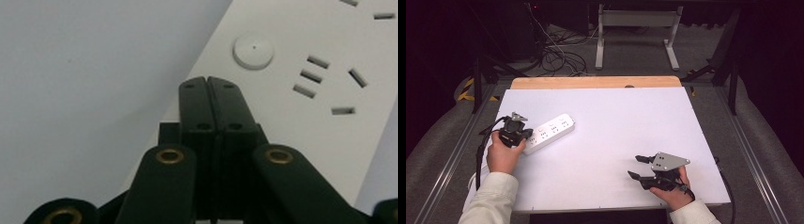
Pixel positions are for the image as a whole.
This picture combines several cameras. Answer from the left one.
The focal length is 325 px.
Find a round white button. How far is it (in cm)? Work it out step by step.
Position in the image: (254, 52)
Edges: (231, 50), (273, 50)
Span in the image = 273 - 231 = 42 px
True span ≈ 1.5 cm
Distance from the camera = focal length × true span / span in the image = 325 × 1.5 / 42 = 11.6 cm
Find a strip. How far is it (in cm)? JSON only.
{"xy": [306, 56], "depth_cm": 11.9}
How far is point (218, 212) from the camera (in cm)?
8.7
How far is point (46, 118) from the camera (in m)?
0.15
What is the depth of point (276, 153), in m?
0.08
